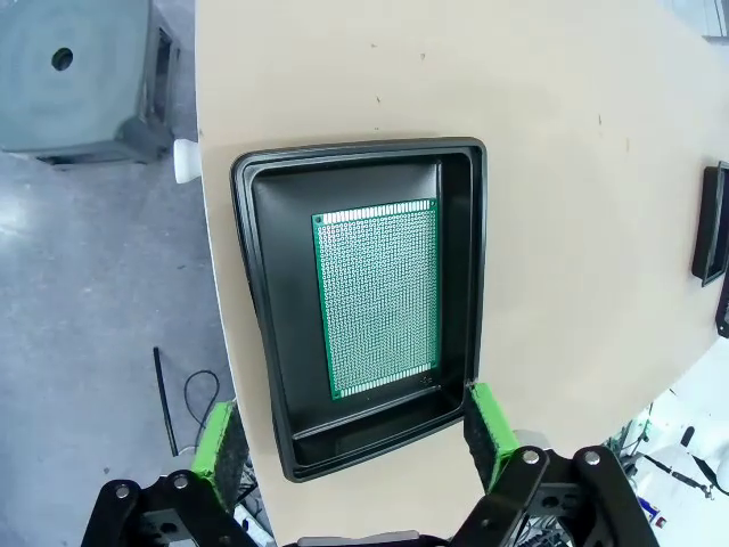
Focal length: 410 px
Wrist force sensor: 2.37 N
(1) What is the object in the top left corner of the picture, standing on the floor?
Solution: A grey plastic stool
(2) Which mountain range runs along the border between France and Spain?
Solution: The Pyrenees
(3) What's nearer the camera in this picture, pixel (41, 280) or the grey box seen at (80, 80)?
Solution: Measured from the camera, the closer of pixel (41, 280) and the grey box seen at (80, 80) is the grey box seen at (80, 80).
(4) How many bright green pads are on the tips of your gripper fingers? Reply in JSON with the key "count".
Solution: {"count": 2}
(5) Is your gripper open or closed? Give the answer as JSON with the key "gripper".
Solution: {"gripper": "open"}
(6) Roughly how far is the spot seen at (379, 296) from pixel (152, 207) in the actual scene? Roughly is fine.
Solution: The real-world distance between the spot seen at (379, 296) and pixel (152, 207) is approximately 88 cm.
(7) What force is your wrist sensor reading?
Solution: The wrist force sensor reads 2.37 N.
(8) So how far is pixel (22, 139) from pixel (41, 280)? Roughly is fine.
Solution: In the real scene, pixel (22, 139) and pixel (41, 280) are separated by 58 cm, point to point.
